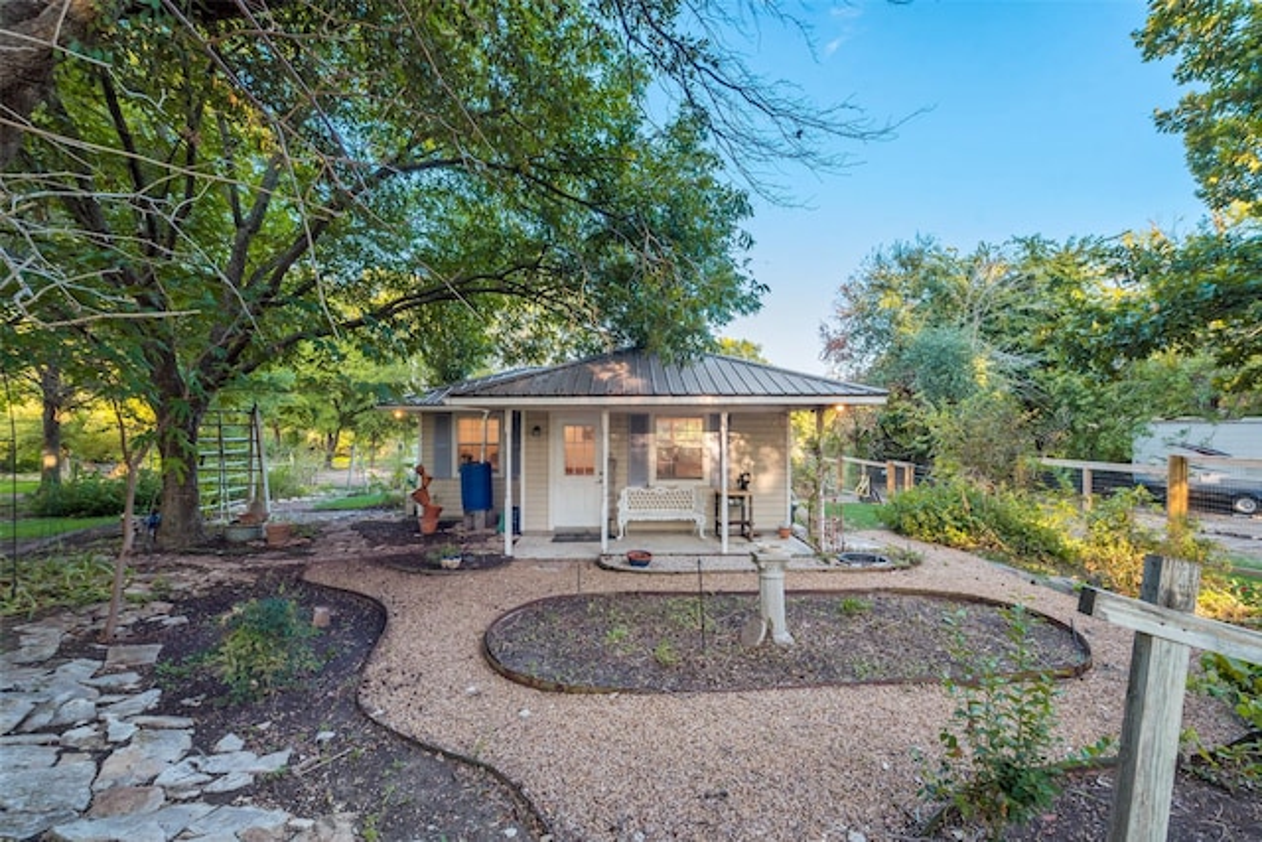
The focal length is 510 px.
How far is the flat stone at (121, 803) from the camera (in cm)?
252.5
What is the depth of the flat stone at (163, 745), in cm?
305.5
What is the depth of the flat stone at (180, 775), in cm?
275.2
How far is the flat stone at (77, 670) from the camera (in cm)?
389.3
